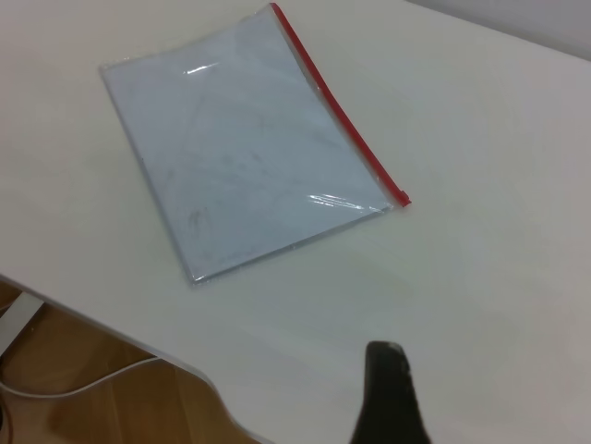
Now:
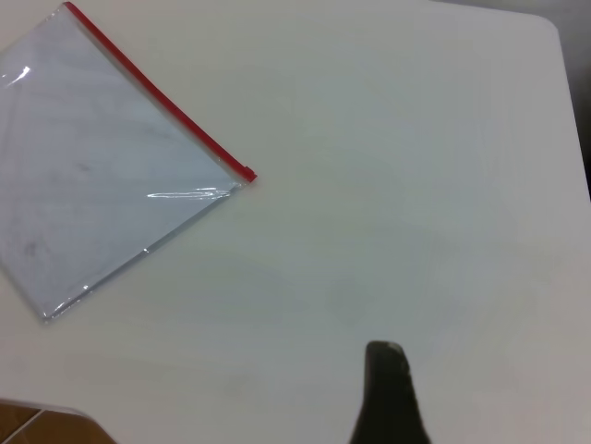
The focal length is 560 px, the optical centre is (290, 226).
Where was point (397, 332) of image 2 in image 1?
[523, 395]
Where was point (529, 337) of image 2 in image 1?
out of view
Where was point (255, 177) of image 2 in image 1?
[409, 202]
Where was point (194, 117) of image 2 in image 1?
[363, 133]
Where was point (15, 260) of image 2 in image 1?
[179, 223]
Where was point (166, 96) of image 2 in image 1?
[342, 108]
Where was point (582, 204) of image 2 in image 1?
out of view
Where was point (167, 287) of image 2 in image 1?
[305, 284]
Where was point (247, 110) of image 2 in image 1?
[415, 138]
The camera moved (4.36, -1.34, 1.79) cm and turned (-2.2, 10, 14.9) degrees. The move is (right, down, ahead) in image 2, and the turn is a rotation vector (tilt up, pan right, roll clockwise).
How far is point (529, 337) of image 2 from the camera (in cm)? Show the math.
Same point in image 1: out of view, so can't triangulate
Depth by eye ≈ 49.0 cm
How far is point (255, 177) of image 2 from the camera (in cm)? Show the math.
Same point in image 1: (409, 202)
Lens distortion: small
With the camera's turn undone = (409, 202) rotated by (2.2, -10, -14.9) degrees = (298, 164)
Parallax in x = 298 - 255 = 43 px
Pixels from centre = 298 - 290 = 8 px
Depth = (focal length * move right - pixels from centre * move ahead) / parallax = (560 * 4.36 - 8 * 1.79) / 43 = (2441.6 - 14.32) / 43 = 2427.28 / 43 = 56.4 cm
